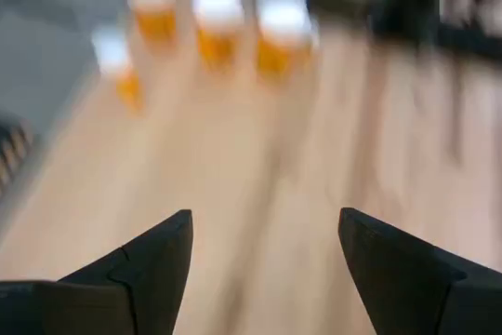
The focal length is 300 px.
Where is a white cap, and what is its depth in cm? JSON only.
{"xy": [110, 43], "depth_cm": 24.5}
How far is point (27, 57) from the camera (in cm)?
150.7
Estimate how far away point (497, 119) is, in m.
0.493
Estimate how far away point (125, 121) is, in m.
0.289
